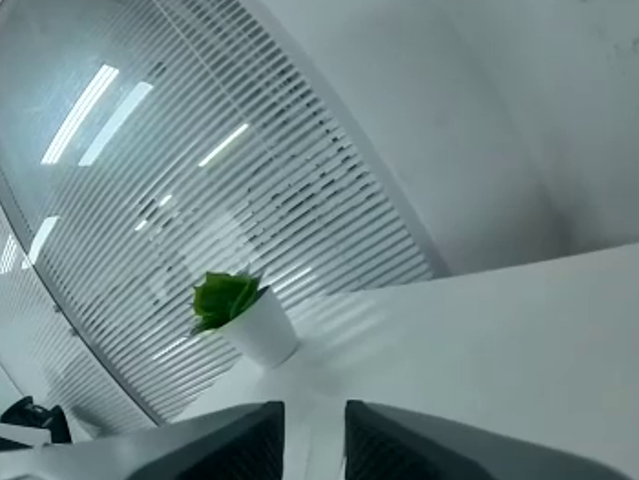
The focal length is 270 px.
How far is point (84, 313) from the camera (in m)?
0.823
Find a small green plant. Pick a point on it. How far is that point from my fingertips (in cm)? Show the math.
Where the fingertips would meet: at (293, 393), depth ~ 10.7 cm
Small green plant: at (223, 296), depth ~ 37.6 cm
Ahead = object depth - fingertip depth = 37.6 - 10.7 = 26.9 cm
Right of the fingertips ~ -11.4 cm
Down from the fingertips ~ -0.8 cm
Straight-line distance = sqrt(ahead**2 + right**2 + down**2) = sqrt(26.9**2 + (-11.4)**2 + (-0.8)**2) = 29.2 cm
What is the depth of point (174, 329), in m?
0.774
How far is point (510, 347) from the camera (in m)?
0.182
